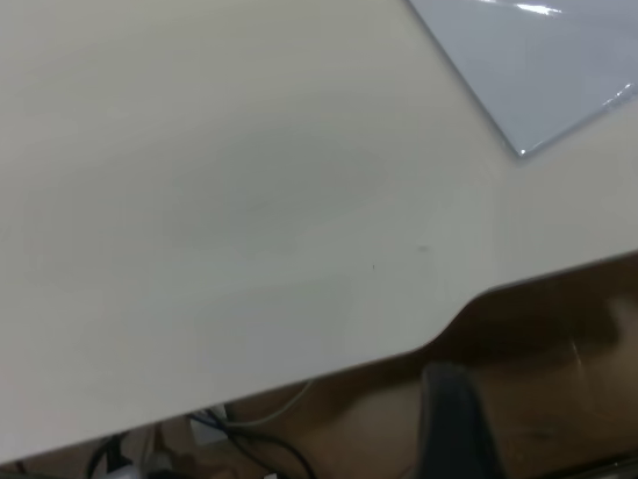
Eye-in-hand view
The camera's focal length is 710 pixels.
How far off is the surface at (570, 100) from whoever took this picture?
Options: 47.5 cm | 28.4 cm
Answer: 47.5 cm
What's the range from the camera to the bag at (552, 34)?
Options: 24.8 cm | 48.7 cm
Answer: 48.7 cm
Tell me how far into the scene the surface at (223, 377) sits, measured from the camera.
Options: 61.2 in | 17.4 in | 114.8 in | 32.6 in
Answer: 17.4 in
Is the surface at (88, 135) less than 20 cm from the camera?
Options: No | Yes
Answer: No
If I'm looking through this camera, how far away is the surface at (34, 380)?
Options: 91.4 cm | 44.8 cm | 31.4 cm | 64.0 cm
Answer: 44.8 cm
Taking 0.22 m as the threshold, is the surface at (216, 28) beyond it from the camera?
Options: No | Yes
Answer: Yes
